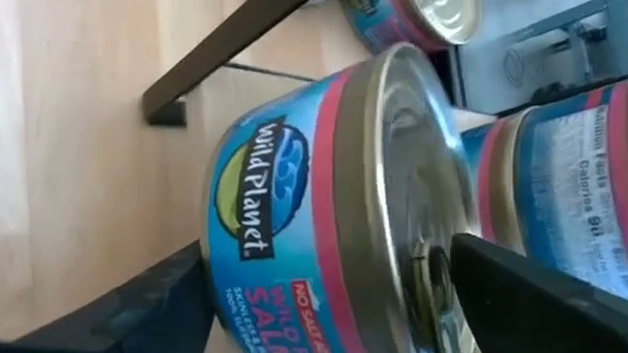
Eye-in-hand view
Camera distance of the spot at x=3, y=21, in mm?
133 mm
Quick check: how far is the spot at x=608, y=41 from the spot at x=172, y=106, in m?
3.098 m
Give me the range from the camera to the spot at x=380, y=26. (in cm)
23.8 cm
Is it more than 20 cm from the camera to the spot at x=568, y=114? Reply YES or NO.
NO
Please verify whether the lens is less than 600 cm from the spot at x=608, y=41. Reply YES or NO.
YES
